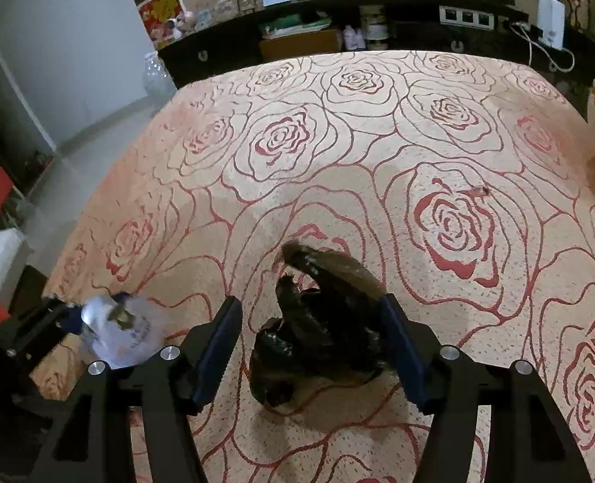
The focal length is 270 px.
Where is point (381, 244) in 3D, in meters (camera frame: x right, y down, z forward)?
(0.049, 0.002, 0.153)

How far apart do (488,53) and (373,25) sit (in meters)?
0.527

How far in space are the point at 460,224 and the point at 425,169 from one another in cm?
5.3

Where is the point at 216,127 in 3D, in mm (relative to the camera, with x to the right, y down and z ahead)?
(-96, -131, 285)

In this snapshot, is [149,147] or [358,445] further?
[149,147]

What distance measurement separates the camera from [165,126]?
13.33 inches

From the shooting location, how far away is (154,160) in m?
0.285

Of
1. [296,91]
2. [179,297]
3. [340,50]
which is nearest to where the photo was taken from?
[179,297]

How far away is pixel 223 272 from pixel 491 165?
211mm

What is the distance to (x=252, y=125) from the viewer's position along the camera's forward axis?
0.876 ft

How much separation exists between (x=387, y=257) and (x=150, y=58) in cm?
192.0

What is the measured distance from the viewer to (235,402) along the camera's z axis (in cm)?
12.1

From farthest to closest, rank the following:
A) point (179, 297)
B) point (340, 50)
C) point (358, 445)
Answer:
point (340, 50) > point (179, 297) > point (358, 445)

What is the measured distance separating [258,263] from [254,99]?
0.242 meters

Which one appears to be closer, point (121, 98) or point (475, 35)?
point (475, 35)

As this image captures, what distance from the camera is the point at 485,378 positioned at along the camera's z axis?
62 mm

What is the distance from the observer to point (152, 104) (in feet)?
5.621

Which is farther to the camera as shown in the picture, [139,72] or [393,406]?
[139,72]

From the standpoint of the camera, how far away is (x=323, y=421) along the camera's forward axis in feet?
0.351

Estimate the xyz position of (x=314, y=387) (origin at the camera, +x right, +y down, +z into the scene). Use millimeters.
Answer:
(7, 71, 118)

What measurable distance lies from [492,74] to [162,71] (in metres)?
1.807

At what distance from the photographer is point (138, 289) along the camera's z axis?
0.179m

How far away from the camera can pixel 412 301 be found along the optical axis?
12.9cm
